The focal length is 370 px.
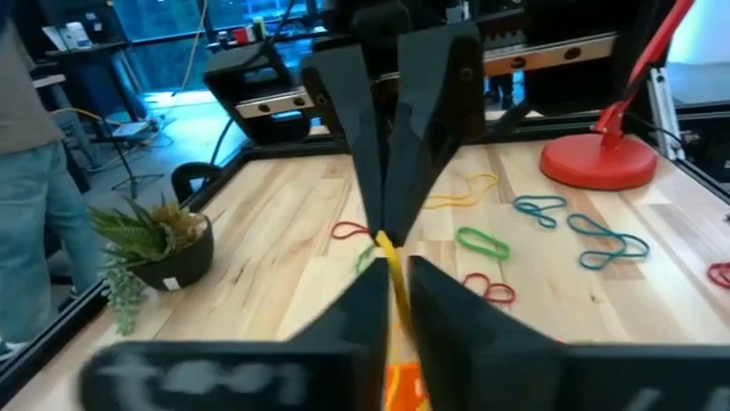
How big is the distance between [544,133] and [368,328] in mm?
698

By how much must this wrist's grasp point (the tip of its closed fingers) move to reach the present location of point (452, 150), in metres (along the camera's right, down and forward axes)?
(0.028, -0.046, 0.055)

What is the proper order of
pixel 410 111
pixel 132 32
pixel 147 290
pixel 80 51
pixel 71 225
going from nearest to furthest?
1. pixel 410 111
2. pixel 147 290
3. pixel 71 225
4. pixel 80 51
5. pixel 132 32

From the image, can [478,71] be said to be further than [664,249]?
No

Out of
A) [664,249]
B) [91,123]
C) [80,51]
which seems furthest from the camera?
[91,123]

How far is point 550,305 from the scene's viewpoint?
0.34 m

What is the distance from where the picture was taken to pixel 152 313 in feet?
1.33

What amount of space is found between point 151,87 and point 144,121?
54.7cm

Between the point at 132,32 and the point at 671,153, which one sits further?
the point at 132,32

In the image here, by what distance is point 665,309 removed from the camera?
1.048 ft

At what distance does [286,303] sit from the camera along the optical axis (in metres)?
0.39

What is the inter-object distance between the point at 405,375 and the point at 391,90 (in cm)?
18.0

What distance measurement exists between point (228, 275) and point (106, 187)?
3527mm

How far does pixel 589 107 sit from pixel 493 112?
26.37 inches

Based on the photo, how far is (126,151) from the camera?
401.5 centimetres

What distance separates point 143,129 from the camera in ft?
13.96

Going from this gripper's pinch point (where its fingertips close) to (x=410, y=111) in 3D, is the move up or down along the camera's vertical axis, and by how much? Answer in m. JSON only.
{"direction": "up", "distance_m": 0.056}

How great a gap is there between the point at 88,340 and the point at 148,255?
109 millimetres

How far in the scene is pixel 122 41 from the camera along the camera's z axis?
3.82m

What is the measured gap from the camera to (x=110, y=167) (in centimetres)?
370.5

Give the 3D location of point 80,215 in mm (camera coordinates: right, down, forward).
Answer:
(-1399, 27, 1782)

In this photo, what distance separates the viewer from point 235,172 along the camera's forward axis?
723 millimetres

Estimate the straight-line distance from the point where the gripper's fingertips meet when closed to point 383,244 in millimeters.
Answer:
14

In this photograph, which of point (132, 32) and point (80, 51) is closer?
point (80, 51)

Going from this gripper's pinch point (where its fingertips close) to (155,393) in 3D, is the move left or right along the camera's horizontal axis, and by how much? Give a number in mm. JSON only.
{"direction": "left", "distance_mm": 31}

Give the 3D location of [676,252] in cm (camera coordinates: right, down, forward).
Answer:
(31.9, 4.5, 37.6)

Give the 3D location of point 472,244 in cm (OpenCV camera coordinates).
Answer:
(12.3, 4.1, 43.2)
